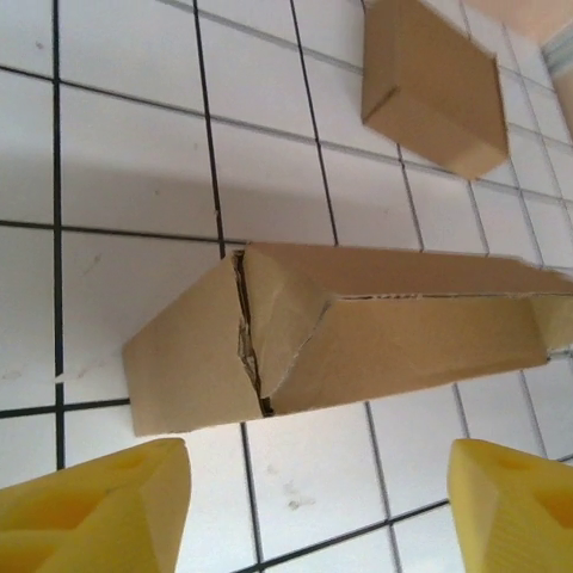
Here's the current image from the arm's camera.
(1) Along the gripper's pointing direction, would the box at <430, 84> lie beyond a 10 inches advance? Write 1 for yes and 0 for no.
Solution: 1
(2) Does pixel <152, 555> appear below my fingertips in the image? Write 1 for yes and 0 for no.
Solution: 1.
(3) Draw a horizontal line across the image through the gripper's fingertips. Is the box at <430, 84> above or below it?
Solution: In the image, the box at <430, 84> is above the gripper's fingertips.
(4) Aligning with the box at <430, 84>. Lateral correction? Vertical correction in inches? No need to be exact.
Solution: To aim the arm at the box at <430, 84>, jog it 4 inches right and 2 inches up.
